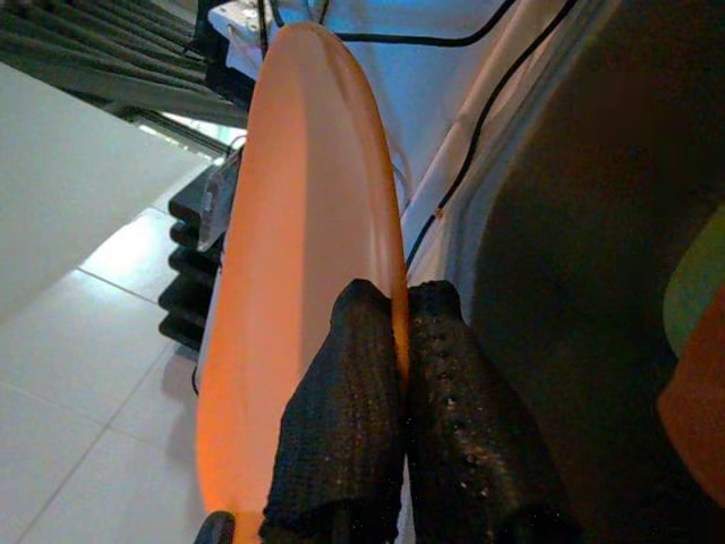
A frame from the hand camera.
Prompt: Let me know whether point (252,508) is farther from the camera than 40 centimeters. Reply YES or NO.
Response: NO.

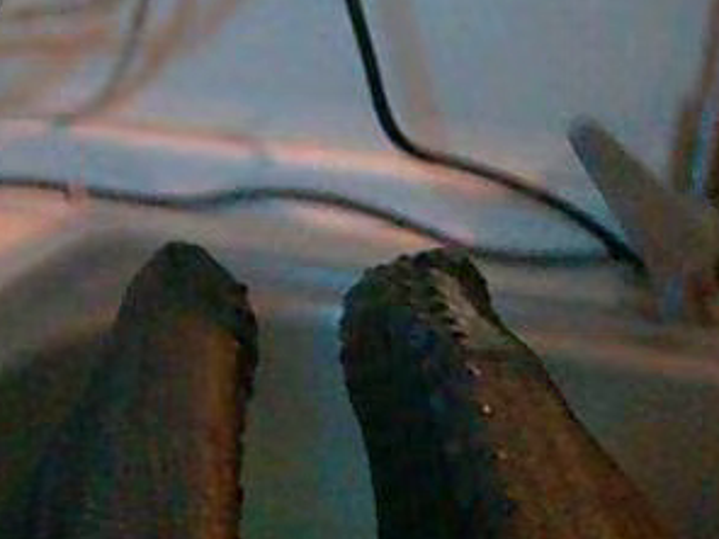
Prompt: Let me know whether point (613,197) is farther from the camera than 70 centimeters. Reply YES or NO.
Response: NO.

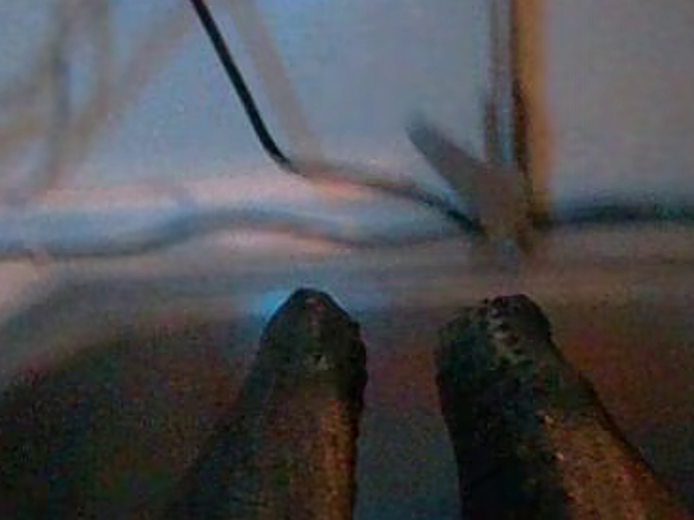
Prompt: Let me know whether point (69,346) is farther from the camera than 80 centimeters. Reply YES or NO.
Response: NO.

